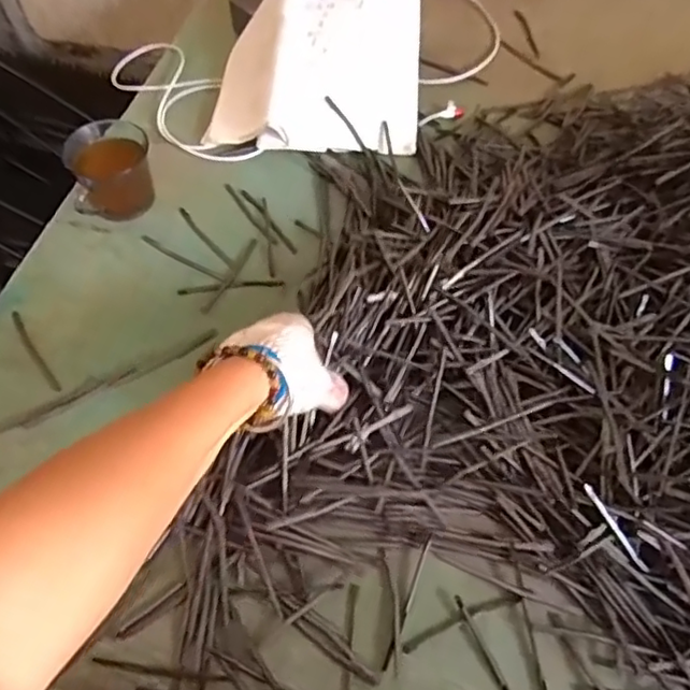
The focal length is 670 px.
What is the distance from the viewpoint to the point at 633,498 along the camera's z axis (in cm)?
45.8

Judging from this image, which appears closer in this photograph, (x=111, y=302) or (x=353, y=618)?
(x=353, y=618)

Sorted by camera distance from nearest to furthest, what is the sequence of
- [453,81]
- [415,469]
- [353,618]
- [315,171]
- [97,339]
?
1. [353,618]
2. [415,469]
3. [97,339]
4. [315,171]
5. [453,81]

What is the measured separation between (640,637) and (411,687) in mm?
153

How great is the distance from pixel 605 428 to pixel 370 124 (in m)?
0.397

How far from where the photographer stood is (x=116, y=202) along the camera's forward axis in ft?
2.054

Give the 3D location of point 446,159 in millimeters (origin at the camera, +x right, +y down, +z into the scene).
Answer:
(102, -188, 676)

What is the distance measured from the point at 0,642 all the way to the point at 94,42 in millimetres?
1200

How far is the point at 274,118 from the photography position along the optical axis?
674 mm

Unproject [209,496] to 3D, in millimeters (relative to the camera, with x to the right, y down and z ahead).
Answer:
(-98, 109, 478)

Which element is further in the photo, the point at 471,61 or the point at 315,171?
the point at 471,61

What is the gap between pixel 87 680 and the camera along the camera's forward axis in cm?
43.0

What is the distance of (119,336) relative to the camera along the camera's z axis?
1.883ft

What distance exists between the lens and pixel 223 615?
444 mm

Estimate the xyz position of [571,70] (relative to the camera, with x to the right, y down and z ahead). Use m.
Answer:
(0.263, -0.320, 0.782)

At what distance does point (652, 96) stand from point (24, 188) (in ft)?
3.712

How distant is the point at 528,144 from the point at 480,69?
0.466ft

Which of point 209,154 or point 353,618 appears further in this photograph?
point 209,154

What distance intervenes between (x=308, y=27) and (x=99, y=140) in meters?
0.267

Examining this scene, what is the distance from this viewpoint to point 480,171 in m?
0.646

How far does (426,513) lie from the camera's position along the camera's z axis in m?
0.484

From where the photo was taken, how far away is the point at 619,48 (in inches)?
31.76

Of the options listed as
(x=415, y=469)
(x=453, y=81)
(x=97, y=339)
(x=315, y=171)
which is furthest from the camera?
(x=453, y=81)
